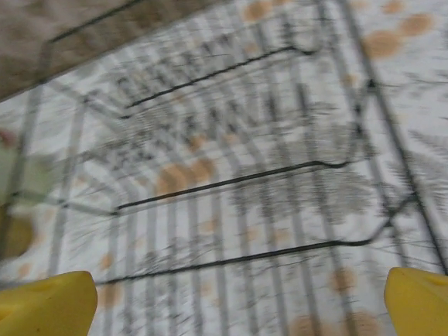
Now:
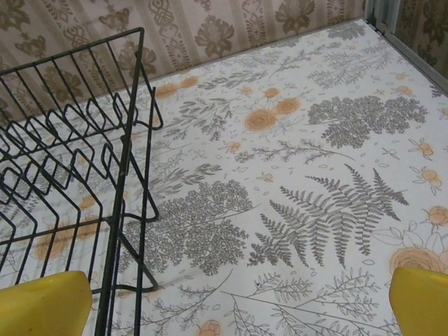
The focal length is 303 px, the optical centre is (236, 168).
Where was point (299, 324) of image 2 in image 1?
hidden
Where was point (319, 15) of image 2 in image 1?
out of view
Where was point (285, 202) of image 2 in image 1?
[419, 149]
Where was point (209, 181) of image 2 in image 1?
[324, 122]
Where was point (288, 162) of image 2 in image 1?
[420, 99]
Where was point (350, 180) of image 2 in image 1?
out of view
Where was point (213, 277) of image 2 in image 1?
[341, 226]
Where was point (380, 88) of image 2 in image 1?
out of view
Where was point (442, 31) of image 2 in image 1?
out of view
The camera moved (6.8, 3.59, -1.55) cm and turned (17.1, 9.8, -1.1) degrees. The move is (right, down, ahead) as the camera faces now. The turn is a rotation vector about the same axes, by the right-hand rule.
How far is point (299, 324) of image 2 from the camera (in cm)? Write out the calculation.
Same point in image 1: hidden, so can't triangulate
Depth ≈ 23.4 cm
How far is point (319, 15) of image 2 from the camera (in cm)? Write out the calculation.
Same point in image 1: out of view, so can't triangulate
Depth ≈ 52.1 cm
